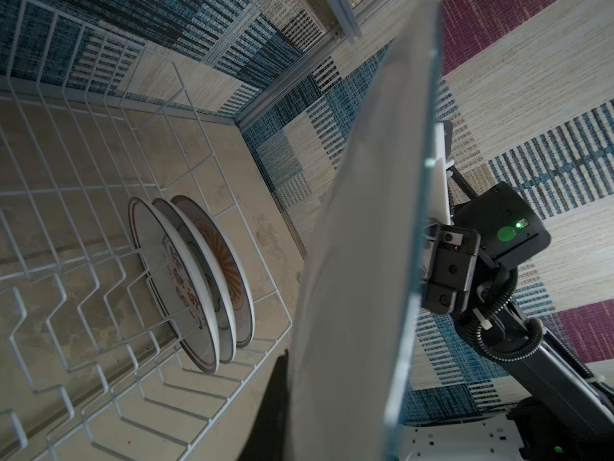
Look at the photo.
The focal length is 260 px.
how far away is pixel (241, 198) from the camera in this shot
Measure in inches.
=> 24 in
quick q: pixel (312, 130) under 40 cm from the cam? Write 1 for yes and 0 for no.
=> 0
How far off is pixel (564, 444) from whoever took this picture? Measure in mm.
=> 341 mm
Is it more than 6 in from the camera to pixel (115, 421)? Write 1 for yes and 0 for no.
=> 1
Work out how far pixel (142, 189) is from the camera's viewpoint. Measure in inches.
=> 16 in
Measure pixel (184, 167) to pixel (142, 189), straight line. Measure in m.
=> 0.11 m
